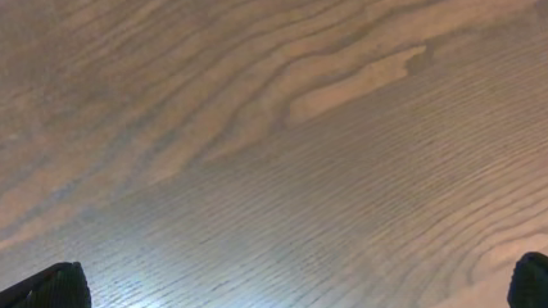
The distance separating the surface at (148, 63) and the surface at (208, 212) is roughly 112 mm.
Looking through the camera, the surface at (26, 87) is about 276 mm away.
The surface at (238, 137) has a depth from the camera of 299 mm.
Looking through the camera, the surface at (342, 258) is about 319 mm away.
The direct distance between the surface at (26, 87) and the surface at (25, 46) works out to 27 mm.
